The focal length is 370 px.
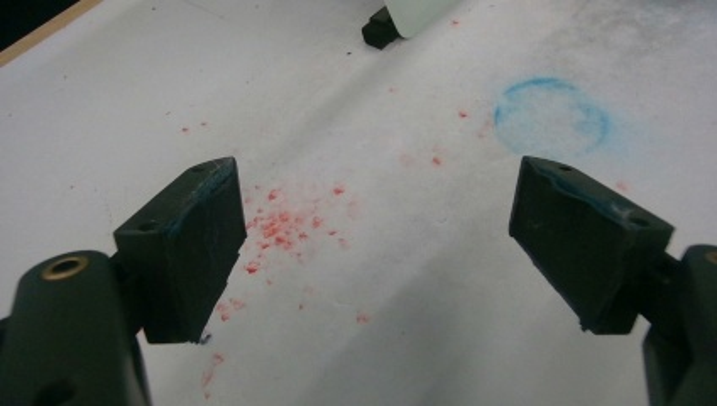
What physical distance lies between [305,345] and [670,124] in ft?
0.554

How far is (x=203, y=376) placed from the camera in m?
0.136

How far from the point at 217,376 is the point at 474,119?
15.3cm

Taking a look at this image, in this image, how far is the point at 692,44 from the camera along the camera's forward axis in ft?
0.541

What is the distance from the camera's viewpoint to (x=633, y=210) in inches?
2.96

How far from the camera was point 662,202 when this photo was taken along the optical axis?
0.434 ft

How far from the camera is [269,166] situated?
0.184 meters

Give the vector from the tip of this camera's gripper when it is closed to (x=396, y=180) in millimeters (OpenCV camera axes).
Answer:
(12, -6, 55)

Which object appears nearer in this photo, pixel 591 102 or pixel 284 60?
pixel 591 102

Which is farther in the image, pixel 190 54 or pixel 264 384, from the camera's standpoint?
pixel 190 54

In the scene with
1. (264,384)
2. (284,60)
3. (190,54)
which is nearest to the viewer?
(264,384)

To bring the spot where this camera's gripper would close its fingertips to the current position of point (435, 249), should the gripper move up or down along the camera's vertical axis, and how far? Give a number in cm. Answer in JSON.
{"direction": "down", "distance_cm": 2.3}

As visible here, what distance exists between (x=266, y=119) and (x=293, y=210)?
0.215ft

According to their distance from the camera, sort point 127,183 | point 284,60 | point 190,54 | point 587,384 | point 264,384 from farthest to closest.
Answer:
1. point 190,54
2. point 284,60
3. point 127,183
4. point 264,384
5. point 587,384

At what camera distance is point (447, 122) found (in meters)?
0.174

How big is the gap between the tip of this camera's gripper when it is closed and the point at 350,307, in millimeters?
54

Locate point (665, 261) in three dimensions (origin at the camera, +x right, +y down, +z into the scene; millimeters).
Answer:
(61, 12, 73)

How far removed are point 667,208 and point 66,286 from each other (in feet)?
0.575

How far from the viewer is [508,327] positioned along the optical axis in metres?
0.122

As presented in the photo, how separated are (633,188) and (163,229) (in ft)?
0.513

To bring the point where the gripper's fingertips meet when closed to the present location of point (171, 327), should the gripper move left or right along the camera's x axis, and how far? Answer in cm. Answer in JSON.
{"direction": "left", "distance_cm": 4.3}

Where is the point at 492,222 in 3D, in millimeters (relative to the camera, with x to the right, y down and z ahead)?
(52, 7, 143)

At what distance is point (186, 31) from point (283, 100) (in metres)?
0.131

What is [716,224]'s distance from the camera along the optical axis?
0.408ft

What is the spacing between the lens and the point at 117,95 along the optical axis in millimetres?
250

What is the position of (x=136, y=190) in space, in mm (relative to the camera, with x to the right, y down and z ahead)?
(-120, -7, 197)

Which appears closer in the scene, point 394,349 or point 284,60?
point 394,349
